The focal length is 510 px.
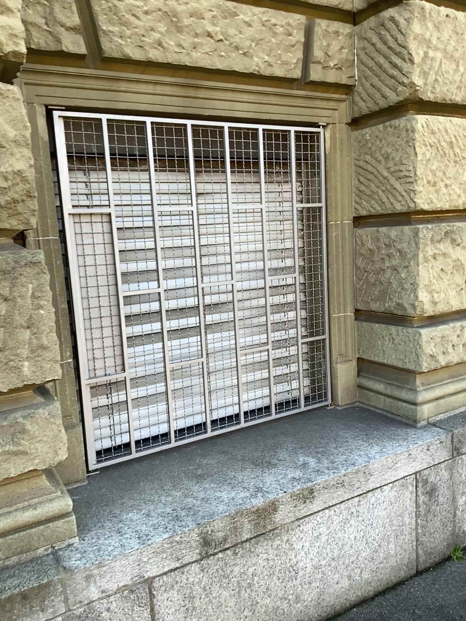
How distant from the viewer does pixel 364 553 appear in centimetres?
226

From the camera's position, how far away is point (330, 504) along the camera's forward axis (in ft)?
6.99

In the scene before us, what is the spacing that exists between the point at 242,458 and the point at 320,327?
39.3 inches

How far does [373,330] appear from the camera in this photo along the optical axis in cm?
276

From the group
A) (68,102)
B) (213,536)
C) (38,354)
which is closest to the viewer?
(38,354)

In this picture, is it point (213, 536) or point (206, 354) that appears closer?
point (213, 536)

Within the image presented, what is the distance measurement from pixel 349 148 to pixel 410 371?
120cm

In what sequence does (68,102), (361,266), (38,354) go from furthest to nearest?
(361,266) → (68,102) → (38,354)

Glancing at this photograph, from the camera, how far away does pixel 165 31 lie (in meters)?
2.12

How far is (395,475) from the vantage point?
2.31m

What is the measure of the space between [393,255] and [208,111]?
113cm

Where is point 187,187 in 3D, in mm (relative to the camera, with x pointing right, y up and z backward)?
(-220, 572, -2518)

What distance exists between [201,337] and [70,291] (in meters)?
0.73

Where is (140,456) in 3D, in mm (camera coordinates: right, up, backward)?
(-415, -694, -2342)

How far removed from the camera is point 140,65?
213 cm

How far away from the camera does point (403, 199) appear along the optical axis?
98.1 inches

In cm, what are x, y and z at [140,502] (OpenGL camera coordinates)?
(-35, -76, -197)

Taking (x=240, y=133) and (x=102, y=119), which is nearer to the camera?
(x=102, y=119)

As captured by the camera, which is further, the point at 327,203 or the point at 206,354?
the point at 327,203

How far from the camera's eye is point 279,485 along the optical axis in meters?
2.03

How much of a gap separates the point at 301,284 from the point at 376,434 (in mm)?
904

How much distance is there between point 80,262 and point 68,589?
119 centimetres

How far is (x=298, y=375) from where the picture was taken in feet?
9.71
